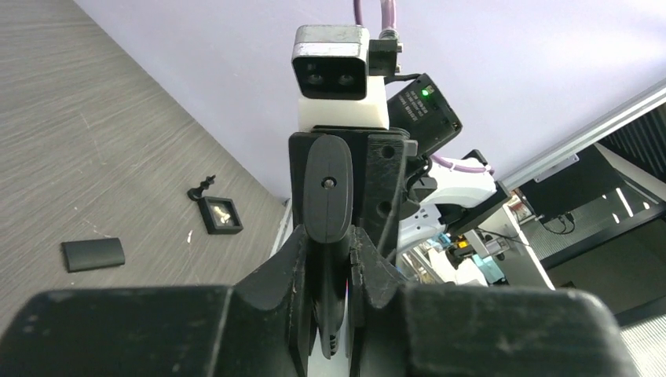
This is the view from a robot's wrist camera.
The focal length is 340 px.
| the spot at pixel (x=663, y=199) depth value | 4174 mm |
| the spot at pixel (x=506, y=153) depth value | 804 mm |
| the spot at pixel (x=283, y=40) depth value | 705 mm |
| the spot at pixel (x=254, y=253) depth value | 662 mm |
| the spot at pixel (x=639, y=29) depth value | 662 mm |
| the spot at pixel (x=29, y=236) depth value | 376 mm |
